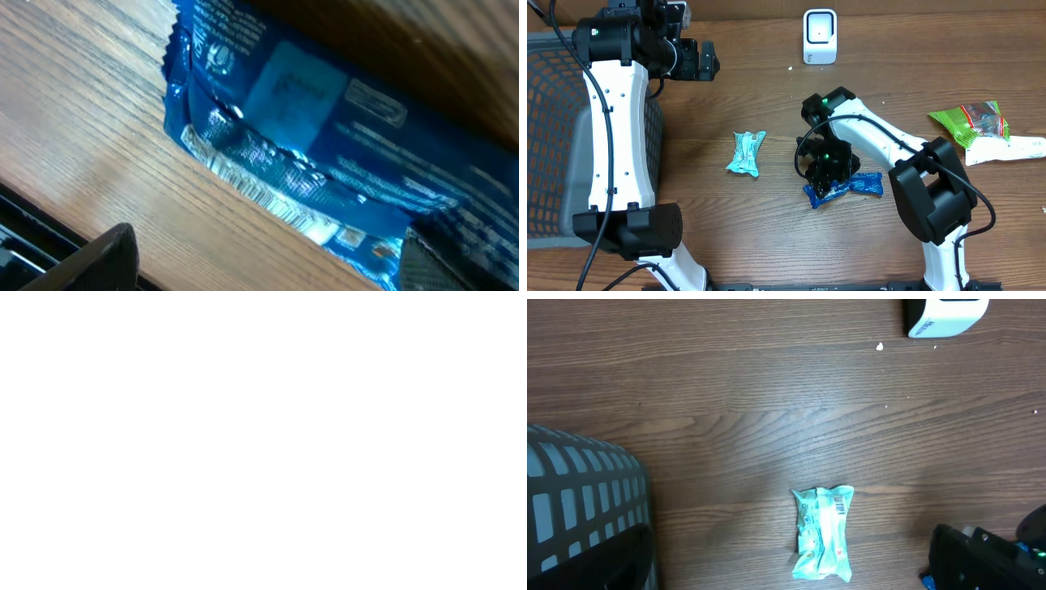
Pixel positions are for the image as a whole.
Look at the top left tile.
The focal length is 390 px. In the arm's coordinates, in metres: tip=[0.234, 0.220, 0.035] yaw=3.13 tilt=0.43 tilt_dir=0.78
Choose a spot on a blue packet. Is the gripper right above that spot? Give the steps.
Blue packet: at (342, 153)
Going straight down, the gripper lands at: (283, 194)
Gap right in the image ≈ 0.014 m
Gap up in the image ≈ 0.017 m
Image right, in the arm's axes = (cos(yaw), sin(yaw)) = (cos(3.13), sin(3.13)) = (-1.000, 0.012)
Image up, in the arm's axes = (-sin(yaw), cos(yaw)) = (-0.012, -1.000)
Move = gap right × image right + gap up × image up = 0.014 × (-1.000, 0.012) + 0.017 × (-0.012, -1.000) = (-0.014, -0.017) m
Goal = tip + move = (0.234, 0.220) + (-0.014, -0.017) = (0.220, 0.203) m
Length of the move = √((-0.014)² + (-0.017)²) = 0.022 m
Lined up (within 0.02 m)? 0.022 ≥ 0.02, so no
